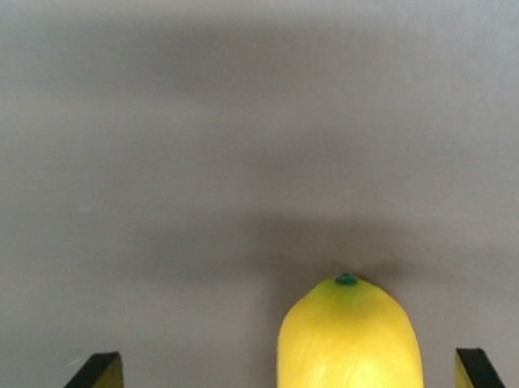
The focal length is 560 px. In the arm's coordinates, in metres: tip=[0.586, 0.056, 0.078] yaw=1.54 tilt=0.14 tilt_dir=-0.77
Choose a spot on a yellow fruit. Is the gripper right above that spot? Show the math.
Yellow fruit: at (349, 366)
Going straight down, the gripper lands at: (318, 247)
Error right in the image ≈ 0.016 m
Error up in the image ≈ -0.024 m
Image right, in the arm's axes = (cos(yaw), sin(yaw)) = (cos(1.54), sin(1.54)) = (0.031, 1.000)
Image up, in the arm's axes = (-sin(yaw), cos(yaw)) = (-1.000, 0.031)
Move = error right × image right + error up × image up = 0.016 × (0.031, 1.000) + (-0.024) × (-1.000, 0.031) = (0.024, 0.015) m
New position = tip + move = (0.586, 0.056) + (0.024, 0.015) = (0.610, 0.071) m
Length of the move = √(0.024² + 0.015²) = 0.028 m
Lined up (within 0.02 m)? 0.028 ≥ 0.02, so no
